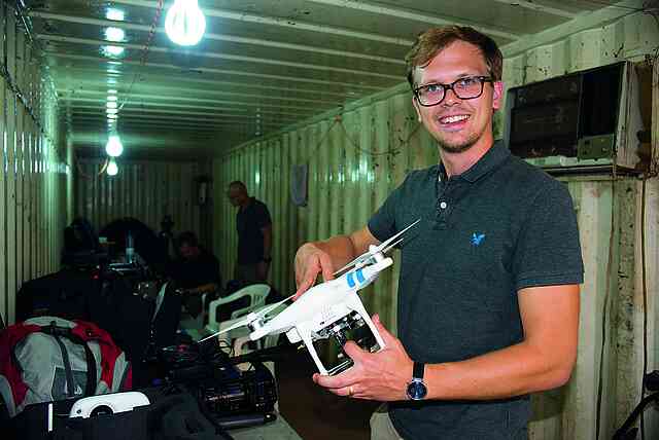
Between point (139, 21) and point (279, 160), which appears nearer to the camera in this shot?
point (139, 21)

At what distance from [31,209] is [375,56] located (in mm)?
2800

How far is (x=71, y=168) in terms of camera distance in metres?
9.78

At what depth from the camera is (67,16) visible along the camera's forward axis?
314 centimetres

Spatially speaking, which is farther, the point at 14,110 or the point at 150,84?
the point at 150,84

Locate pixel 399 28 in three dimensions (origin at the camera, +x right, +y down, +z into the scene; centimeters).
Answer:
(46, -126, 332)

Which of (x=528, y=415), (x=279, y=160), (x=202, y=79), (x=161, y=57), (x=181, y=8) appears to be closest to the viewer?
(x=528, y=415)

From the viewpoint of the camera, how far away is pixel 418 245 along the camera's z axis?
5.11 ft

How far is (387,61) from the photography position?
157 inches

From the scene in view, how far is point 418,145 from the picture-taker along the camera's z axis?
14.5 feet

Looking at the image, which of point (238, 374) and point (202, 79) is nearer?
point (238, 374)

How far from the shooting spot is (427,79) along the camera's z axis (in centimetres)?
149

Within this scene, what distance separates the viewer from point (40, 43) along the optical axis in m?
3.66

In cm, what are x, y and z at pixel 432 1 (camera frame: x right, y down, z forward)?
(59, -124, 287)

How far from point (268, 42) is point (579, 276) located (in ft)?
10.0

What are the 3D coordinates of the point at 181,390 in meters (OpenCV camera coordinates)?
(-0.53, 0.61, 1.82)

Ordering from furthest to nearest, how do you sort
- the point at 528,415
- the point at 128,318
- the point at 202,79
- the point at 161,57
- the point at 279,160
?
1. the point at 279,160
2. the point at 202,79
3. the point at 161,57
4. the point at 128,318
5. the point at 528,415

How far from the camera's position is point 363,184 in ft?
17.4

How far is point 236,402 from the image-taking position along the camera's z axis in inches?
82.3

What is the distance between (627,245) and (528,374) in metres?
2.03

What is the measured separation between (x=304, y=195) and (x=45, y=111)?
3110 mm

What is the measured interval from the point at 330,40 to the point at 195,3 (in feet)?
5.24

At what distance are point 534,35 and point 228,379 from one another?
9.22ft
